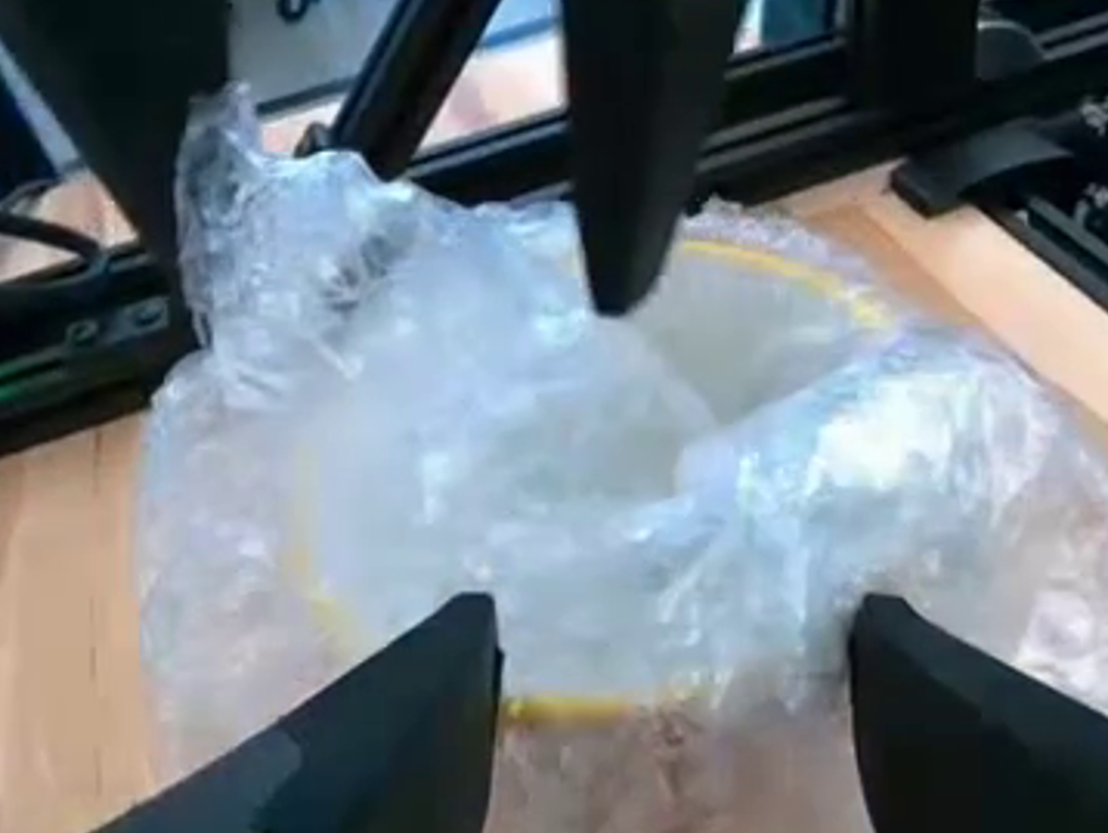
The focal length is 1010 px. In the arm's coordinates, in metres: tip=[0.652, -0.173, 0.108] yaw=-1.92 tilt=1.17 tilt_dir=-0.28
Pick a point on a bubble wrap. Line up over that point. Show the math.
Bubble wrap: pixel (394, 478)
Where the gripper would land: (688, 661)
Error right in the picture ≈ -0.038 m
Error up in the picture ≈ 0.035 m
Picture right, in the arm's axes = (cos(yaw), sin(yaw)) = (cos(-1.92), sin(-1.92)) = (-0.342, -0.940)
Picture up, in the arm's axes = (-sin(yaw), cos(yaw)) = (0.940, -0.342)
Move = error right × picture right + error up × picture up = -0.038 × (-0.342, -0.940) + 0.035 × (0.940, -0.342) = (0.046, 0.024) m
Target = tip + move = (0.652, -0.173) + (0.046, 0.024) = (0.698, -0.149) m
Length of the move = √(0.046² + 0.024²) = 0.052 m
Lined up already (within 0.02 m)? 0.052 ≥ 0.02, so no
